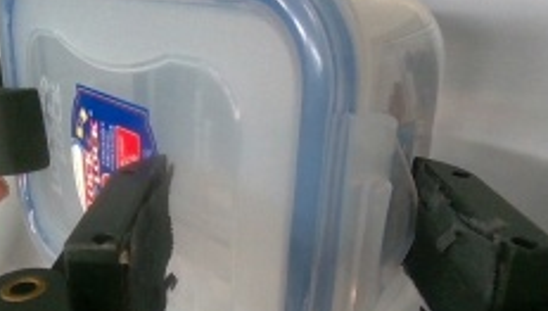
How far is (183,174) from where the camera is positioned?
3.61 inches

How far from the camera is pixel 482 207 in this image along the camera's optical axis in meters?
0.081

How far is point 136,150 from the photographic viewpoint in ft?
0.343

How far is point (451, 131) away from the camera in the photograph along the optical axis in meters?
0.141

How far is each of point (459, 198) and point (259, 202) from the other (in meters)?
0.032

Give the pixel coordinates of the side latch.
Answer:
[371,212]

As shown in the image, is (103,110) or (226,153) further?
(103,110)

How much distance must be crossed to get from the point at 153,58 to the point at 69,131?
0.208 feet

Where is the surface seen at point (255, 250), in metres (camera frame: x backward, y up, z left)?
(-0.080, -0.015, 0.003)

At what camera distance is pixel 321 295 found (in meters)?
0.073

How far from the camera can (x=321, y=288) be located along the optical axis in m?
0.073

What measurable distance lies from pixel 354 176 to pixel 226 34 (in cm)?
2.8

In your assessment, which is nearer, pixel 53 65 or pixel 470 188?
pixel 470 188

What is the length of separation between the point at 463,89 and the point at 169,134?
0.284 feet

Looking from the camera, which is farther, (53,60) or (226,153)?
(53,60)

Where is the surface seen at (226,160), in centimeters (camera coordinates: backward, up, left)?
(-8.2, -0.1, 0.8)

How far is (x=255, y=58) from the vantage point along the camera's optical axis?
72 mm

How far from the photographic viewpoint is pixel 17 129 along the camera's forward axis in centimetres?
13.5
